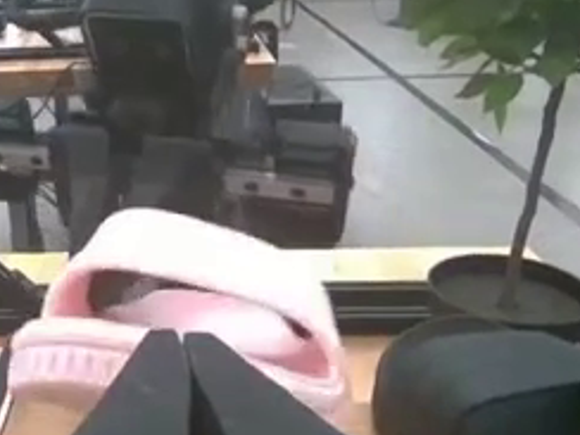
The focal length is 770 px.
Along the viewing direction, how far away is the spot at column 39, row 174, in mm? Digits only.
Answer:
360
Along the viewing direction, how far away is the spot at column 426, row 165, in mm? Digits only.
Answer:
3876
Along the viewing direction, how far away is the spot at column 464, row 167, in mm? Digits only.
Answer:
3852
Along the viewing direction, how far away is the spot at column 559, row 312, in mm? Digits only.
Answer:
648
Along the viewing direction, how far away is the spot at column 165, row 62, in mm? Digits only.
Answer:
334
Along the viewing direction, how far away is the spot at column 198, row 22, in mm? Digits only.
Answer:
333
